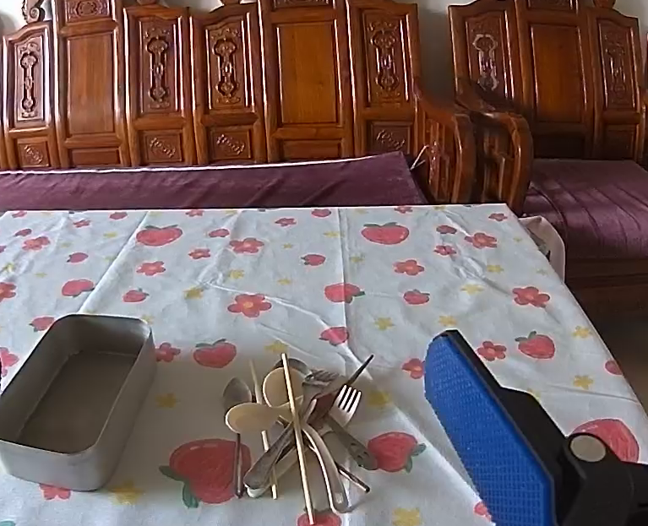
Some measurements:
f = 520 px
### How much farther away does point <589, 111> sit than point <601, 214>?
0.39 m

### How much farther away does point <104, 144> sit than point <13, 306>?
0.89 m

### How much farther away does point <482, 68> sit than point <243, 445>?
1.00 m

